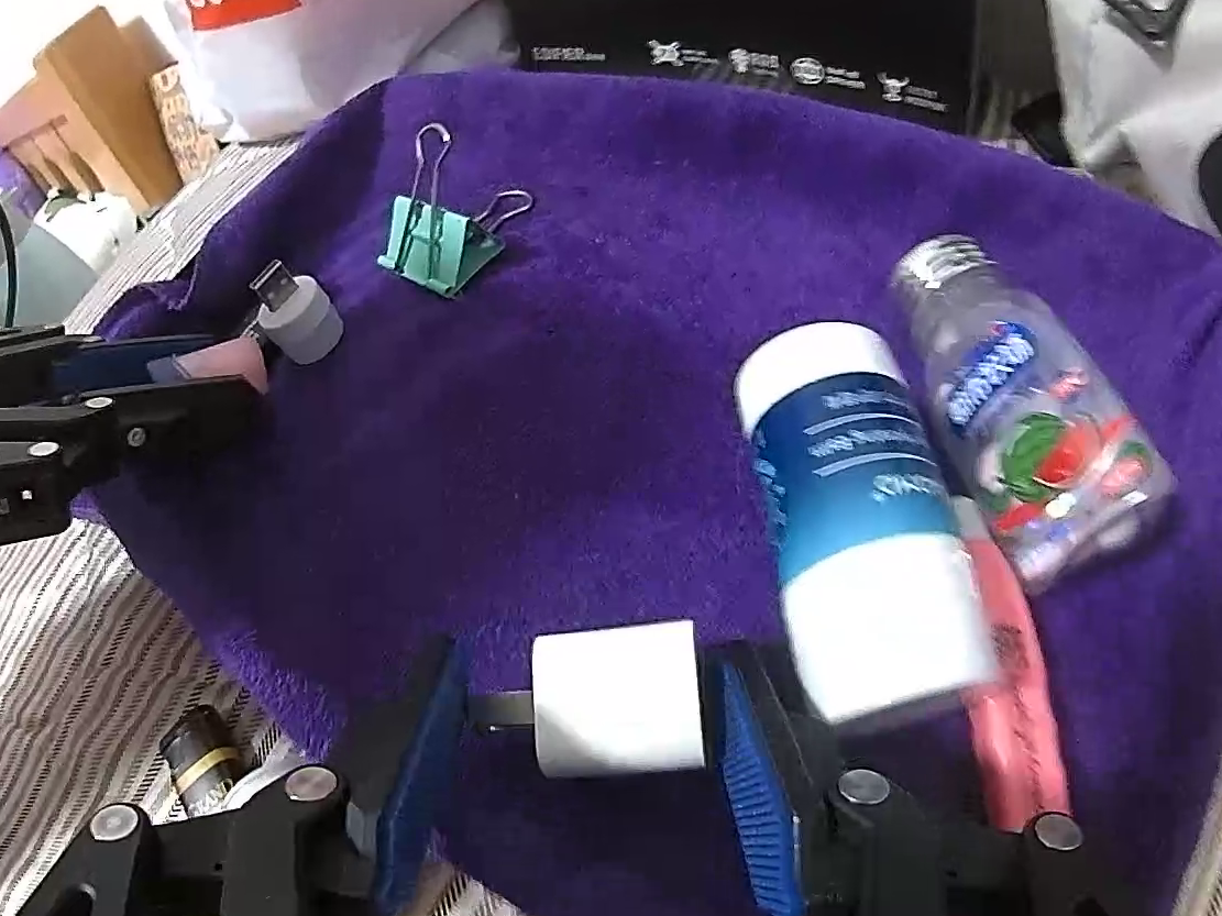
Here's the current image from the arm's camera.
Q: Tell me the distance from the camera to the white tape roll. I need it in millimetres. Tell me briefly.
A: About 107 mm from the camera.
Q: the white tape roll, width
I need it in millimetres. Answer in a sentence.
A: It's about 28 mm across.
